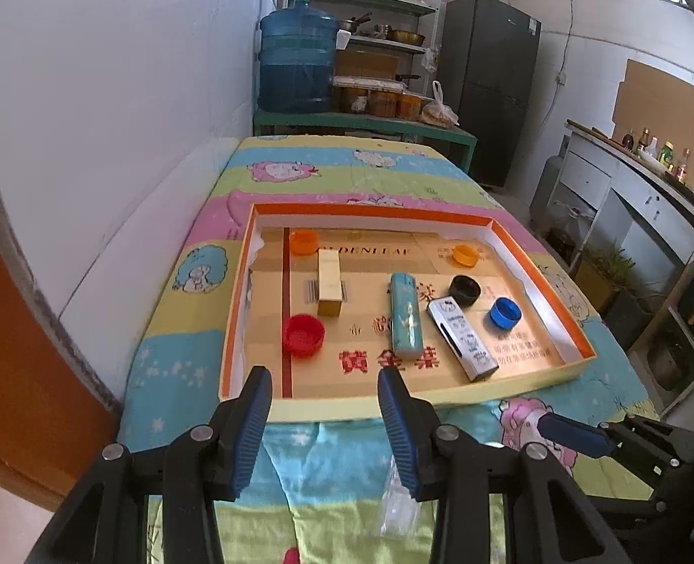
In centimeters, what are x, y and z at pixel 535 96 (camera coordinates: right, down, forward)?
(145.5, -141.5, 169.8)

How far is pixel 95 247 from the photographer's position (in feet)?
0.489

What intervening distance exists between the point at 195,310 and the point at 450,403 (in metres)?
0.209

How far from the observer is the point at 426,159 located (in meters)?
0.659

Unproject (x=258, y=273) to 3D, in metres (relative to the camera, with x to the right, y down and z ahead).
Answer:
(-0.078, -0.008, 0.266)

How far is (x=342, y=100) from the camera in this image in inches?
37.94

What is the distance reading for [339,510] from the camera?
0.136m

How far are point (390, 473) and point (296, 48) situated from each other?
1093 millimetres

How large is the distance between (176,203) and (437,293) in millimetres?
287

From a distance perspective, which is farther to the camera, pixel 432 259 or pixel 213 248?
pixel 432 259

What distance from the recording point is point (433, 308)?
0.252 metres

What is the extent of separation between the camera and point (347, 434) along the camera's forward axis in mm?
173

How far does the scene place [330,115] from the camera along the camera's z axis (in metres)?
0.931

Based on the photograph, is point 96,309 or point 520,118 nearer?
point 96,309

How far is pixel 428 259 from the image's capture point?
0.325 metres

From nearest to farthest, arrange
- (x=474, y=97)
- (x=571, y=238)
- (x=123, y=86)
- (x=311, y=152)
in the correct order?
(x=123, y=86)
(x=311, y=152)
(x=571, y=238)
(x=474, y=97)

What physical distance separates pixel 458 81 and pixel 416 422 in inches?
85.90

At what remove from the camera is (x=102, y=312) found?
15.6cm

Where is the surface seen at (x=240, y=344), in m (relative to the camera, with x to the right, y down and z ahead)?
(-0.075, 0.044, 0.205)

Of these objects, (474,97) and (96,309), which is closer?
(96,309)

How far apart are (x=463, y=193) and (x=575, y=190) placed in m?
1.120

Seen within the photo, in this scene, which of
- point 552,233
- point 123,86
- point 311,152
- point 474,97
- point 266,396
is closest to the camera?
point 266,396

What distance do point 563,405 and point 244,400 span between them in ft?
0.831
